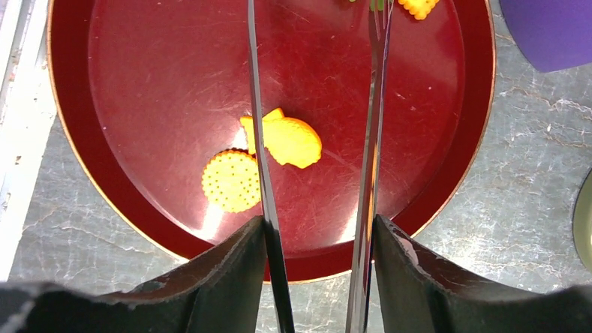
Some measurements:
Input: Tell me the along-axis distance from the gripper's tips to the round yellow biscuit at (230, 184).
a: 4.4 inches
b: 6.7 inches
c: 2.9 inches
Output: c
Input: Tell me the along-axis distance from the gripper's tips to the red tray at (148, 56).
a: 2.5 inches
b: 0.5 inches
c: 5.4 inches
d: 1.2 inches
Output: c
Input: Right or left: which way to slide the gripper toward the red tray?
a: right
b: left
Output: b
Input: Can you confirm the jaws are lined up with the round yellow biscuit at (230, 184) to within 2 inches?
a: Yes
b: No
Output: b
